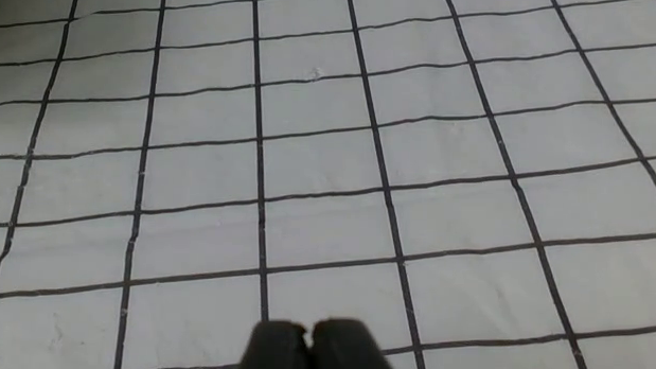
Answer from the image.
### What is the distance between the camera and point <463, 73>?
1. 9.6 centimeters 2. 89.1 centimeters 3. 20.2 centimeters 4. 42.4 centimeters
4.

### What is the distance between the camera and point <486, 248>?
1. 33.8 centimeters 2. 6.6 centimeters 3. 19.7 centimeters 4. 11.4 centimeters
1.

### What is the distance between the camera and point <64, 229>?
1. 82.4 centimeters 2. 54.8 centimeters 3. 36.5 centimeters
3.

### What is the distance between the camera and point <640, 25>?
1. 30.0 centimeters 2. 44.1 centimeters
2.

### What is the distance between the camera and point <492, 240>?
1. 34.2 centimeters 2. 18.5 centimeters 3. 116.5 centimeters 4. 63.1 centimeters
1.

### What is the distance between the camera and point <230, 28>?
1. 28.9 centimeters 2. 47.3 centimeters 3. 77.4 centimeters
2.

